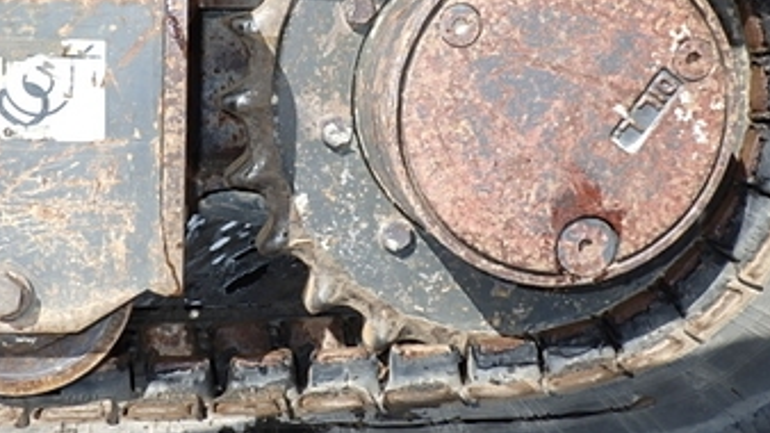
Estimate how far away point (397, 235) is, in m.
0.584
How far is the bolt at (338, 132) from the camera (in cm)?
58.0
